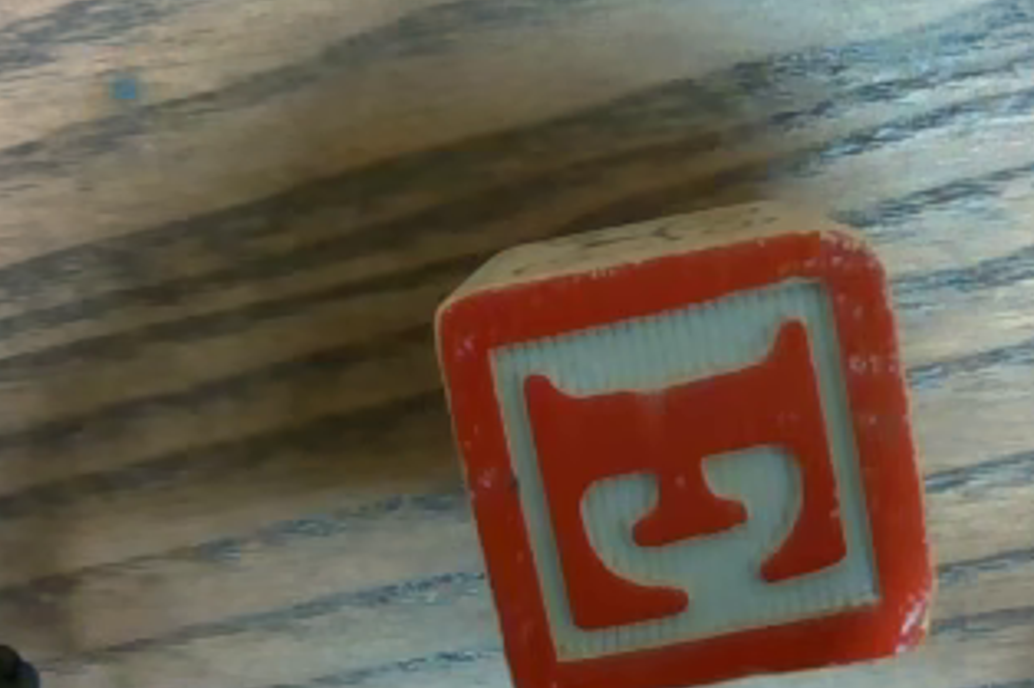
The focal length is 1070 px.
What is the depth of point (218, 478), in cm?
10.5
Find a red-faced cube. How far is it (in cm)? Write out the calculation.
Pixel: (670, 360)
Edges: (470, 488), (905, 416)
Size in the image = √((905 - 470)² + (488 - 416)²) = 441 px
Actual size ≈ 2.9 cm
Depth = focal length × actual size / size in the image = 1070 × 2.9 / 441 = 7.0 cm
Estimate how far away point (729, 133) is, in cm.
9.8
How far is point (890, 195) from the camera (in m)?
0.10
